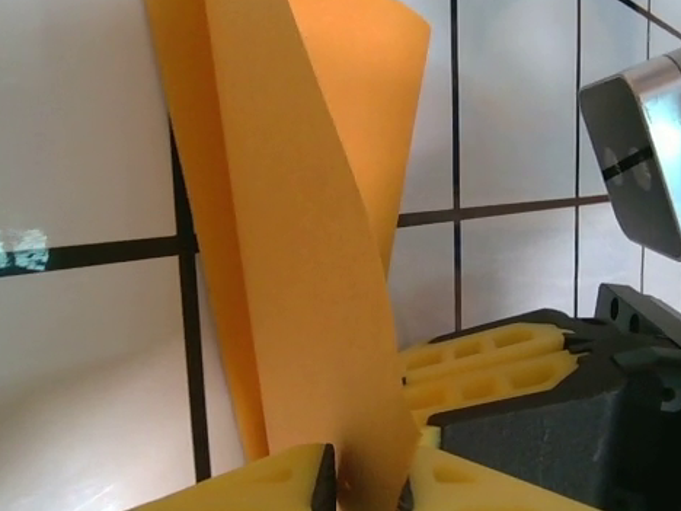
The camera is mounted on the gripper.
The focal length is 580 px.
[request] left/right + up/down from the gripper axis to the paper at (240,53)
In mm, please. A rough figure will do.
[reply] 19 millimeters to the left and 62 millimeters up
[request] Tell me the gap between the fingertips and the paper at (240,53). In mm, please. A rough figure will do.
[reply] 69 millimeters
